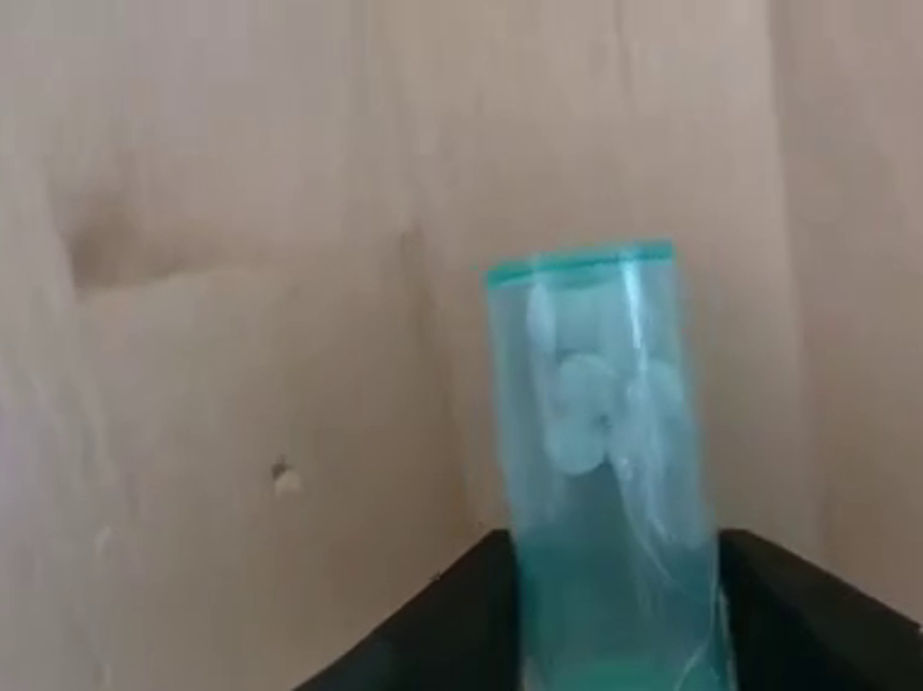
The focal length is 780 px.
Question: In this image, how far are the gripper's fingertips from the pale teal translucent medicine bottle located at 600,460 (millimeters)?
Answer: 31 millimeters.

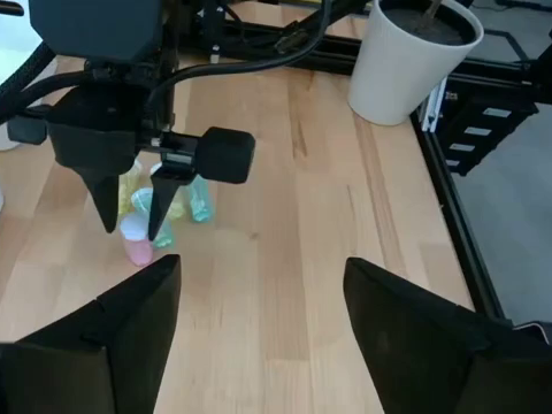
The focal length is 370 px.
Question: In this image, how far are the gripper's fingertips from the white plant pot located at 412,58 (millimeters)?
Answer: 436 millimeters.

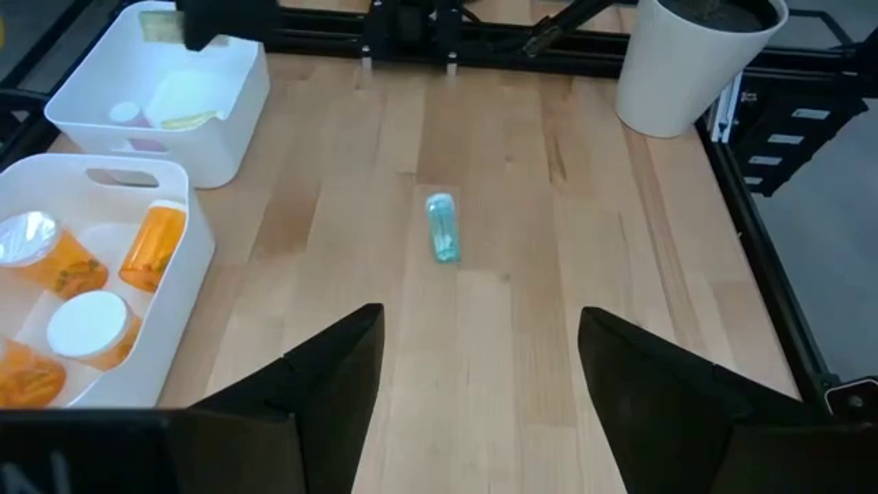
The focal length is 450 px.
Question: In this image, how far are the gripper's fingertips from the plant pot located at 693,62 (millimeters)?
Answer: 448 millimeters.

